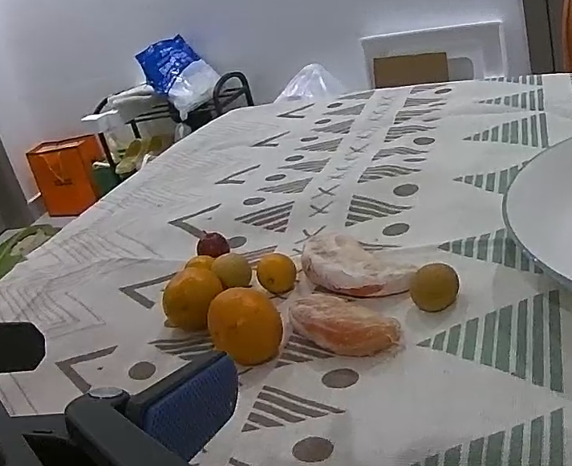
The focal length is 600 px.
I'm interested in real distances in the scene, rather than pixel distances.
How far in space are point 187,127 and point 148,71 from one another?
266mm

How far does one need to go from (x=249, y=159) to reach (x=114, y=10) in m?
1.973

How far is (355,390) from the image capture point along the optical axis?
11.25 inches

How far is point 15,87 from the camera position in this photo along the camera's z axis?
273.6 centimetres

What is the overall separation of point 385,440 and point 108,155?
7.712ft

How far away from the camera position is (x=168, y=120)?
2.249 meters

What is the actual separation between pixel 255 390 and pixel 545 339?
0.494 feet

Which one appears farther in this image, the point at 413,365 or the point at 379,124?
the point at 379,124

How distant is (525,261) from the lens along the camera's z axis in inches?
12.95

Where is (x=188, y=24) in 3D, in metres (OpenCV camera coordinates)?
(-0.395, -0.770, 2.157)

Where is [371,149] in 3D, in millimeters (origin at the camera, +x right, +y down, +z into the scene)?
(76, -74, 530)

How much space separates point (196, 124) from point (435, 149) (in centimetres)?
179.8

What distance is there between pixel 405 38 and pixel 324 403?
1.714m

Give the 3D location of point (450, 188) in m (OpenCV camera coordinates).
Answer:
(0.120, -0.033, 0.426)

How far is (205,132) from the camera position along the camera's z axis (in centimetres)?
74.2

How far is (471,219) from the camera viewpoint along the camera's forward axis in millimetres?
385

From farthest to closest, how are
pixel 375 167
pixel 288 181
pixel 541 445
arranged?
pixel 288 181 → pixel 375 167 → pixel 541 445

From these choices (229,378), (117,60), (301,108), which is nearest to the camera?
(229,378)

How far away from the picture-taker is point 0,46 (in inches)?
103.88

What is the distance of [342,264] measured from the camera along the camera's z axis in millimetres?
354

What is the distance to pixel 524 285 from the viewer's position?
31.1cm

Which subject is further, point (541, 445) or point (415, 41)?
point (415, 41)

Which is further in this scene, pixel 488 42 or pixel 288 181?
pixel 488 42
